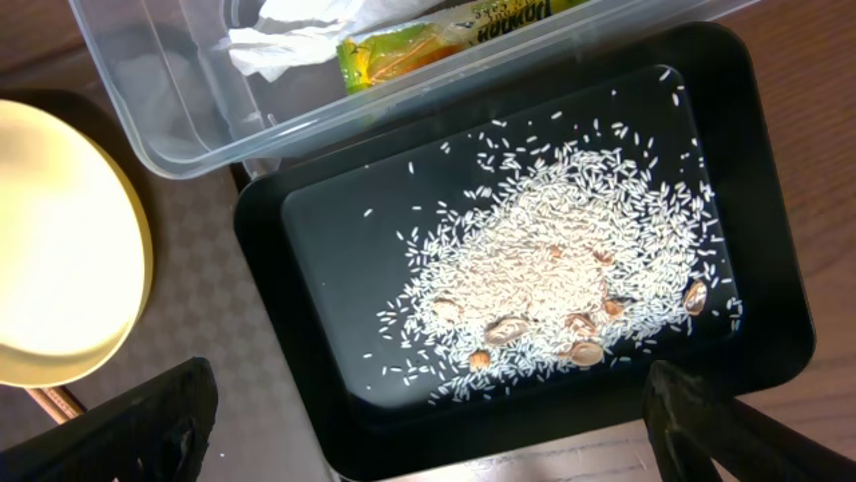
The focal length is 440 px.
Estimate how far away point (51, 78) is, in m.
0.276
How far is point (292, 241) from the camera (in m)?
0.276
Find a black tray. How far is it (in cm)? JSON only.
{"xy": [388, 437], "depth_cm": 28.5}
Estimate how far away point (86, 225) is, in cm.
28.5
